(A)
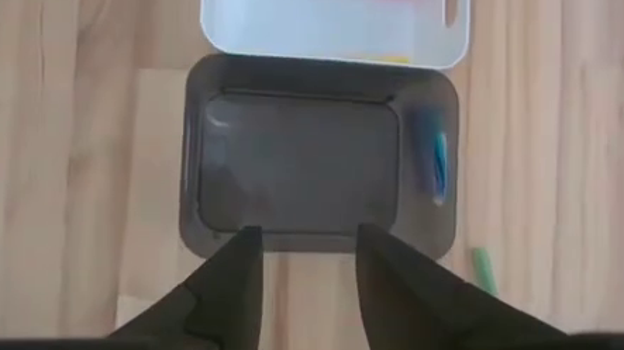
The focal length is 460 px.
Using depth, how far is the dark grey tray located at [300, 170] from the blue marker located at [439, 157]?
12.5 cm
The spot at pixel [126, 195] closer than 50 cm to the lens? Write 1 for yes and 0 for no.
1
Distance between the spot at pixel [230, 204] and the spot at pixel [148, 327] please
32.7 cm
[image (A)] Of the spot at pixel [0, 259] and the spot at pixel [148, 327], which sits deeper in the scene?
the spot at pixel [0, 259]
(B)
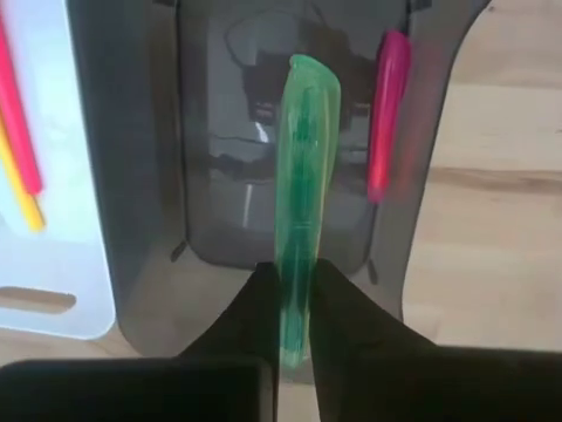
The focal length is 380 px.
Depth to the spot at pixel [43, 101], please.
22.1 cm
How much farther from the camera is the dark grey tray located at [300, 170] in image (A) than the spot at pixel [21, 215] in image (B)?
14.3 cm
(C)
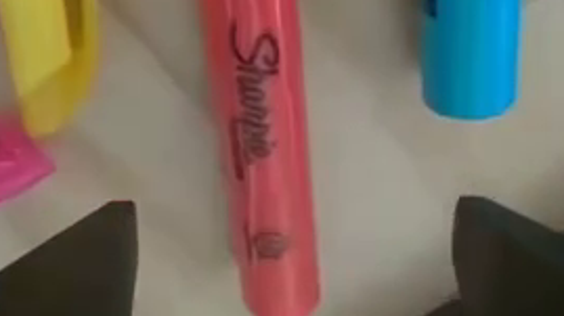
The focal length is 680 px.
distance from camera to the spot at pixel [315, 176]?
15.7 cm
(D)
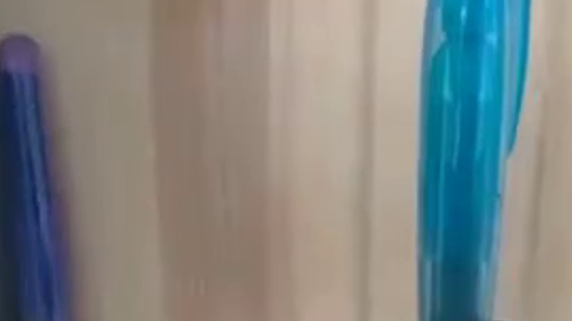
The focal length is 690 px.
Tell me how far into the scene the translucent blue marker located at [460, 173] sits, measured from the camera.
9.7 cm
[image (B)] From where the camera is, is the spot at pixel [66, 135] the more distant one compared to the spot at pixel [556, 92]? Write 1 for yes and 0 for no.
1
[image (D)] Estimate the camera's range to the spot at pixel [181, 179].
16.7 cm
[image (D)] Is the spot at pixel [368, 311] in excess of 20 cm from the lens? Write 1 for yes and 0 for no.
0
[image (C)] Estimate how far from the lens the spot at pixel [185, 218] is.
15.6 cm
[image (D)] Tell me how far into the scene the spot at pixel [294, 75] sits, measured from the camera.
16.1 cm
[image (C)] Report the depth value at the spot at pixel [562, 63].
15.1 cm
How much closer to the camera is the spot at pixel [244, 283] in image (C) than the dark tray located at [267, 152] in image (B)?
7.2 cm
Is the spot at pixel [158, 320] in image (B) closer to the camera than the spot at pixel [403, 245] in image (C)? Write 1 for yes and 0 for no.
0
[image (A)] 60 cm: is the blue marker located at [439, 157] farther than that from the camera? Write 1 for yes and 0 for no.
0
